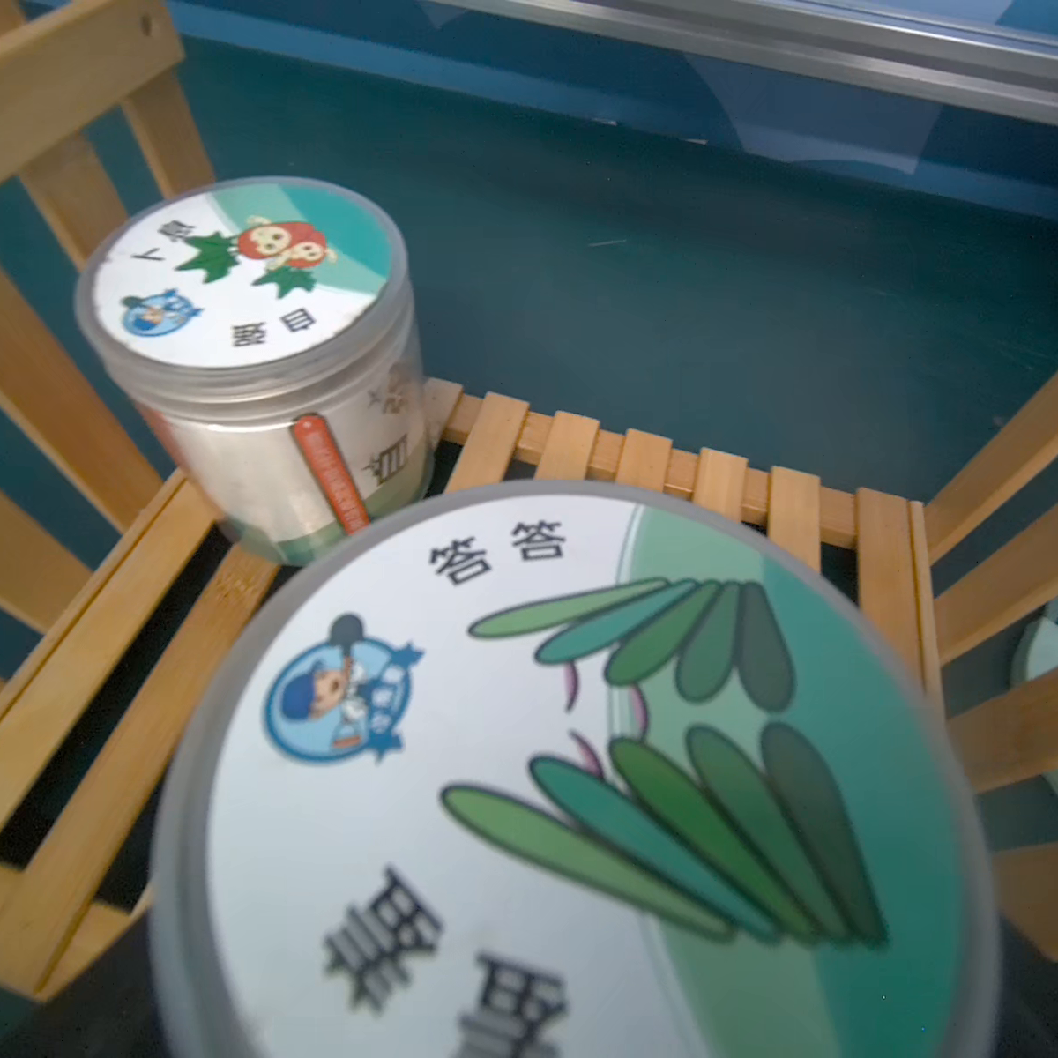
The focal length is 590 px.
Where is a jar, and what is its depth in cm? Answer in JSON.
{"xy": [243, 299], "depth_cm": 15.3}
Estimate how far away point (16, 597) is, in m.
0.174
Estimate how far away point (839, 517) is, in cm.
24.4
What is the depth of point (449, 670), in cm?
7.9
